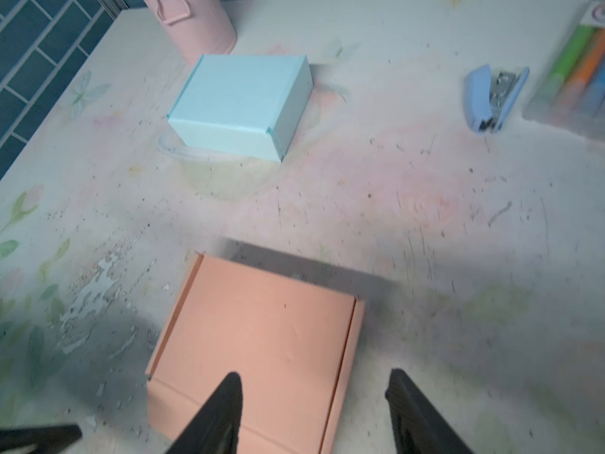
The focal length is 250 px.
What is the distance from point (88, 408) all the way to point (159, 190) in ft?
0.76

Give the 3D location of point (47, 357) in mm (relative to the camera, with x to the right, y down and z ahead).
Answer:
(-290, 139, 295)

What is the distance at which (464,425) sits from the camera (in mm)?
171

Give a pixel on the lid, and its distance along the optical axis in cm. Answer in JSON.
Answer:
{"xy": [256, 341], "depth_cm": 19.1}

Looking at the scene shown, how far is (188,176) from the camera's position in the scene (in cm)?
33.9

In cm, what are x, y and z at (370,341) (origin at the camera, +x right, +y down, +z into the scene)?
(5.7, 8.9, 20.8)

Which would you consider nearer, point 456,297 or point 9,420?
point 456,297

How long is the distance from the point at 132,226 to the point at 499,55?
46.7 centimetres

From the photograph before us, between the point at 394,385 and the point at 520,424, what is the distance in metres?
0.16

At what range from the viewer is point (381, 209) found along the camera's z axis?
0.25 m

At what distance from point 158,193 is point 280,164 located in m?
0.17

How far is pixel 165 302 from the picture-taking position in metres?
0.28

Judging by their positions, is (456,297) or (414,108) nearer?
(456,297)

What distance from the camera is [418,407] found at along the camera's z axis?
71mm

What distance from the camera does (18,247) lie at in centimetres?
38.2

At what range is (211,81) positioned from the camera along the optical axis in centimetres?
32.7

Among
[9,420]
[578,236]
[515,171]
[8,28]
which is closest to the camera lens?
[578,236]

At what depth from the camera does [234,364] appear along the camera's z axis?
189 millimetres
